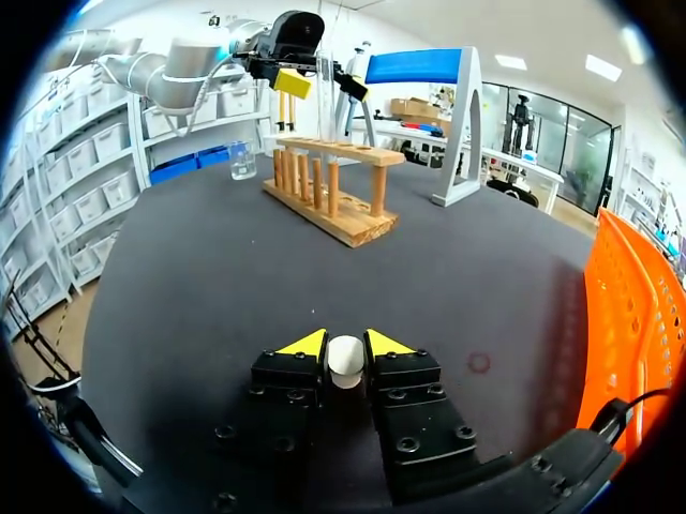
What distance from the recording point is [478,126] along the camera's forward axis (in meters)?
0.31

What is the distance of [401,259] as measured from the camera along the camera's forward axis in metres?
0.20

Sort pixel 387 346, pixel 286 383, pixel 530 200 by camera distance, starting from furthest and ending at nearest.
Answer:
pixel 530 200 → pixel 387 346 → pixel 286 383

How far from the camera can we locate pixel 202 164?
1388 millimetres

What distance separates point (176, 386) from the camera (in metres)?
0.09

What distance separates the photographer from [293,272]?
188 millimetres

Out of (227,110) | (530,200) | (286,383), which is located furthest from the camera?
(227,110)

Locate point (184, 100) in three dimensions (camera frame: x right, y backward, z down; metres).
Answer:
(-0.287, -0.253, -0.265)

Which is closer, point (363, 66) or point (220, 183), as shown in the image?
point (363, 66)

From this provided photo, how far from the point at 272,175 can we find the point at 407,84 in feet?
12.74

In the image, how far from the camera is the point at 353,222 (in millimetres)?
235

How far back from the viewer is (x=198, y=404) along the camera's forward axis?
0.09m

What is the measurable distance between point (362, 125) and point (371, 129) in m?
2.05

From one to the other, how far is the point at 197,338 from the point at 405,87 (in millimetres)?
4179

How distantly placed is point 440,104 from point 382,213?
488.4 cm

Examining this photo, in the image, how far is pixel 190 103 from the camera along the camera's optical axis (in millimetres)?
264

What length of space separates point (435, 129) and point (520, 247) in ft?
6.68

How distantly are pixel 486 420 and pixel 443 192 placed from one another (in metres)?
0.30

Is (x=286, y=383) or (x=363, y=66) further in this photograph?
(x=363, y=66)

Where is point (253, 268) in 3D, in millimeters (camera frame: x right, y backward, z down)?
(-85, -191, 16)

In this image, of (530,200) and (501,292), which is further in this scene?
(530,200)

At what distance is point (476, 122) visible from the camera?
0.30 m

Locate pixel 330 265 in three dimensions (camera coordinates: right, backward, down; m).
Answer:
(-0.015, -0.197, 0.013)
